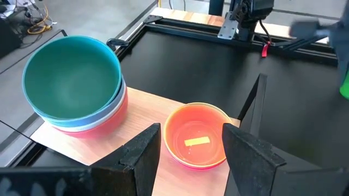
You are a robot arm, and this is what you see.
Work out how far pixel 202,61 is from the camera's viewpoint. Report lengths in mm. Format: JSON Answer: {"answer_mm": 558}
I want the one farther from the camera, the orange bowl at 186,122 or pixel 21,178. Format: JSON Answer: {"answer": "orange bowl at 186,122"}
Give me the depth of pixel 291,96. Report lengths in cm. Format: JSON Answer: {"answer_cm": 45.4}
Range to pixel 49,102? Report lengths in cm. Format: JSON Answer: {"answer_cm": 29.0}
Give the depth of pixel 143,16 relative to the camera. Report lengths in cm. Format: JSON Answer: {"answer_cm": 279.2}
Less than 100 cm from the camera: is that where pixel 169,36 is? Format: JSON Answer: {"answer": true}
